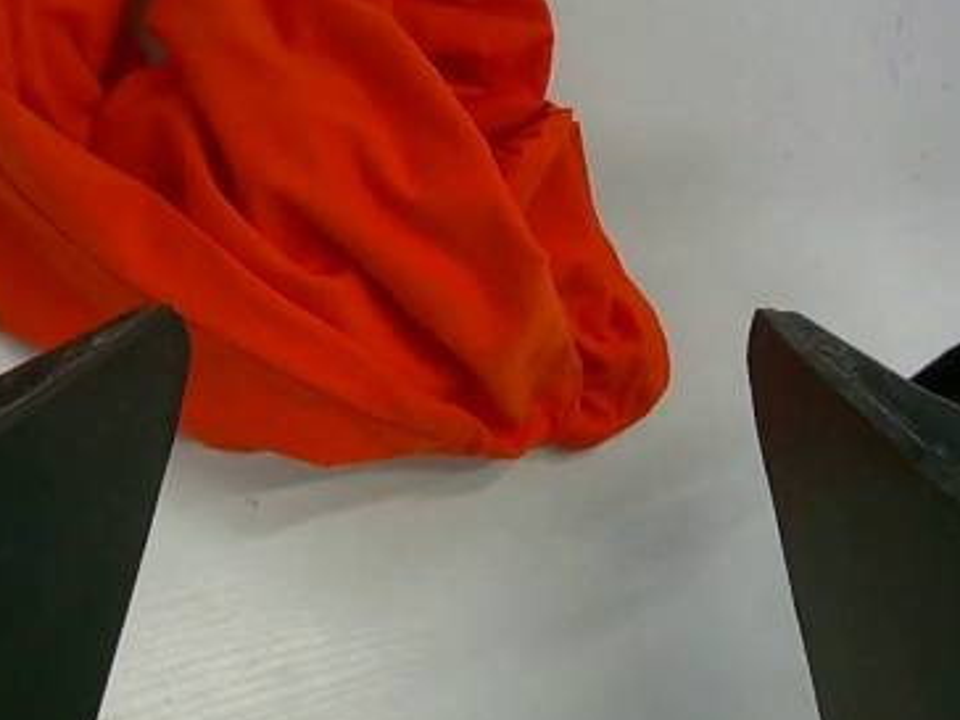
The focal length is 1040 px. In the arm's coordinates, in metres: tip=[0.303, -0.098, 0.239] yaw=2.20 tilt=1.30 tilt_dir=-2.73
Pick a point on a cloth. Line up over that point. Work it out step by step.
Cloth: at (341, 172)
Spot straight below the gripper: (42, 458)
Offset right in the image ≈ 0.056 m
Offset up in the image ≈ 0.084 m
Image right, in the arm's axes = (cos(yaw), sin(yaw)) = (cos(2.20), sin(2.20)) = (-0.589, 0.808)
Image up, in the arm's axes = (-sin(yaw), cos(yaw)) = (-0.808, -0.589)
Move = offset right × image right + offset up × image up = 0.056 × (-0.589, 0.808) + 0.084 × (-0.808, -0.589) = (-0.101, -0.004) m
New position = tip + move = (0.303, -0.098) + (-0.101, -0.004) = (0.202, -0.102) m
Length of the move = √((-0.101)² + (-0.004)²) = 0.101 m
Lined up to begin with (within 0.02 m)? 0.101 ≥ 0.02, so no
